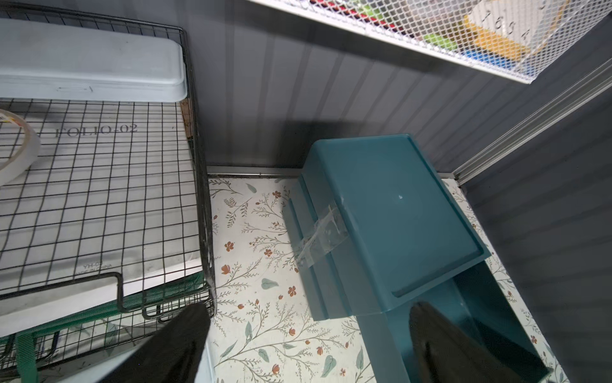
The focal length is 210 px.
depth of the surface at (491, 281)
A) 12.9cm
B) 28.1cm
C) 60.9cm
Answer: B
How far are the surface at (527, 268) and the surface at (97, 347) from each other?
A) 94.8cm
B) 180.9cm
C) 49.7cm
D) 345.1cm
Answer: A
How far off is the surface at (97, 347) from whoever took this picture?
A) 14.8cm
B) 57.0cm
C) 29.1cm
Answer: C
Are the camera and the surface at (468, 183) separated by more than 110cm?
A) Yes
B) No
Answer: B
